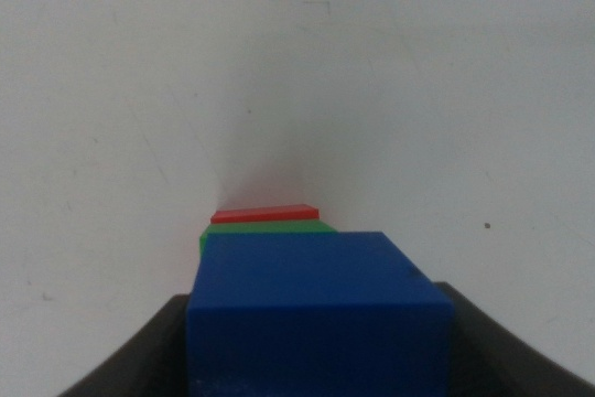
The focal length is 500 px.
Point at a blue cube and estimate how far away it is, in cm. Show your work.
Location: (320, 315)
Edges: (186, 314), (452, 314)
Apparent size = 452 - 186 = 266 px
Actual size ~ 5.4 cm
Depth = focal length * actual size / apparent size = 500 * 5.4 / 266 = 10.2 cm
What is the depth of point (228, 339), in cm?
10.3
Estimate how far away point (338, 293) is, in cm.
11.4
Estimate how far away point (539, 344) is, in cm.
29.1
